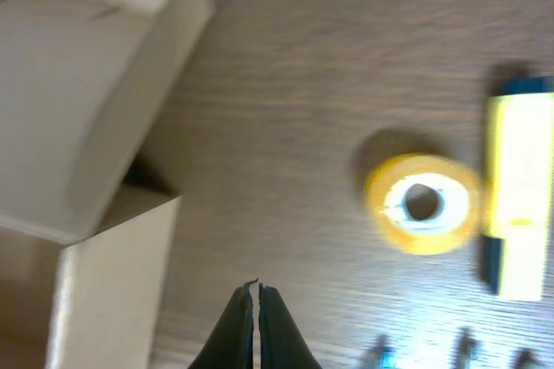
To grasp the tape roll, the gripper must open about 57 millimetres.
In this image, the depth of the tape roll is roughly 183 millimetres.
